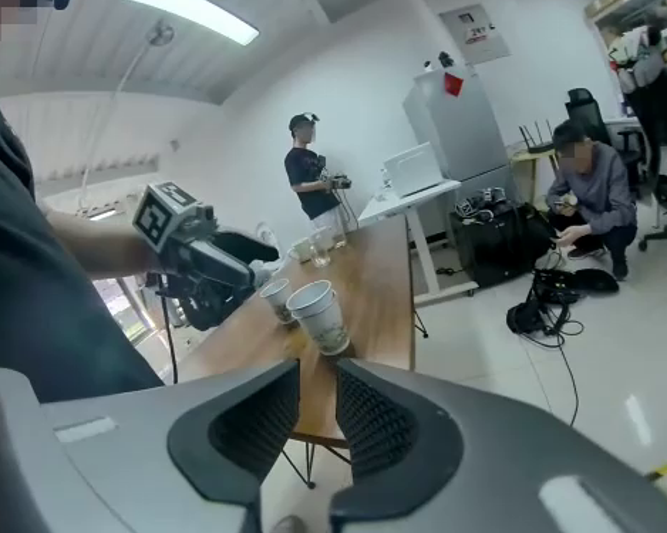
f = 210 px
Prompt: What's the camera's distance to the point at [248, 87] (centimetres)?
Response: I'd say 202.3 centimetres.

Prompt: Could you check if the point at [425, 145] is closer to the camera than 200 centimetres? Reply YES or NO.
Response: YES

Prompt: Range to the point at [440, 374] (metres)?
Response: Approximately 0.965 metres.

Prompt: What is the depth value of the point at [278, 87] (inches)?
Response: About 76.7 inches.

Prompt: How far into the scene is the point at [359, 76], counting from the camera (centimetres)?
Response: Looks like 170.3 centimetres.

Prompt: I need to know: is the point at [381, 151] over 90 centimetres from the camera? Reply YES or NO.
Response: YES

